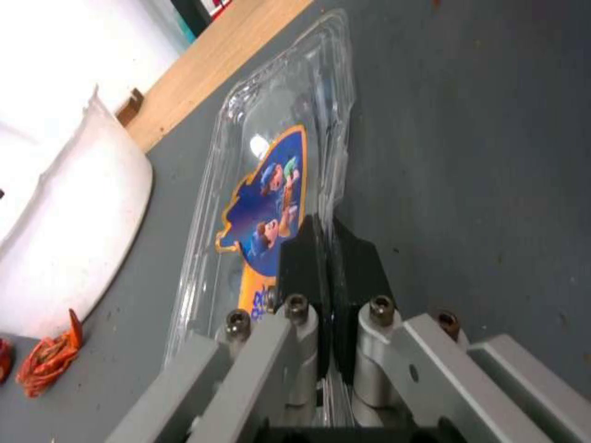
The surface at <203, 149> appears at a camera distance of 31cm.
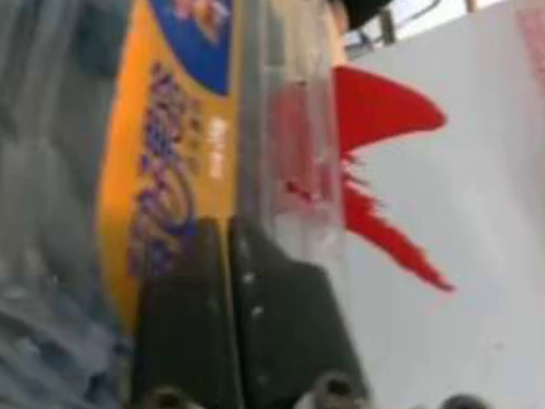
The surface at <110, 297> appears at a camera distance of 12cm.
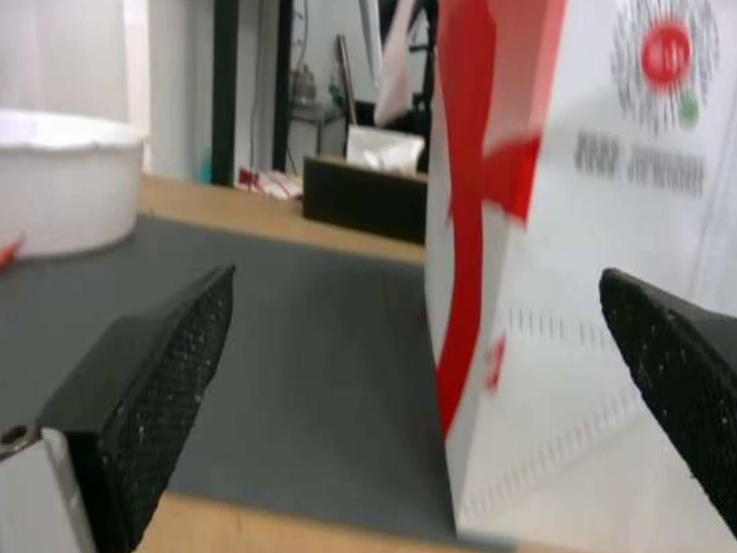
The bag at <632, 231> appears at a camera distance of 17cm.
